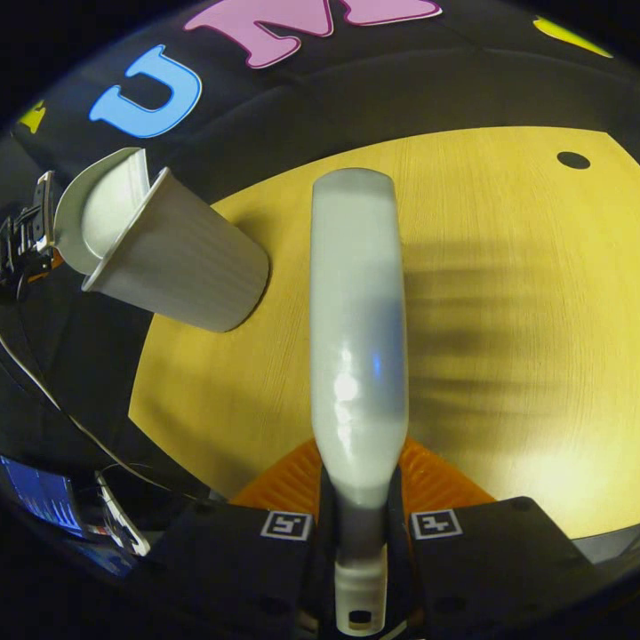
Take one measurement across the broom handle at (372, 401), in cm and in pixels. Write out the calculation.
True size ≈ 3.5 cm
Opposite edges: (311, 402), (407, 401)
Size in the image = √((407 − 311)² + (402 − 401)²) = 96 px
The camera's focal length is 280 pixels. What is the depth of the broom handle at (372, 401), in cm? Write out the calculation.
Distance from the camera = focal length × true size / size in the image = 280 × 3.5 / 96 = 10.2 cm
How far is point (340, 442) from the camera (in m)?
0.10
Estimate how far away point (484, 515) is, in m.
0.06
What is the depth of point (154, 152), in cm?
28.8
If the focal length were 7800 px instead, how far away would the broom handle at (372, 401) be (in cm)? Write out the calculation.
Distance from the camera = focal length × true size / size in the image = 7800 × 3.5 / 96 = 284.4 cm
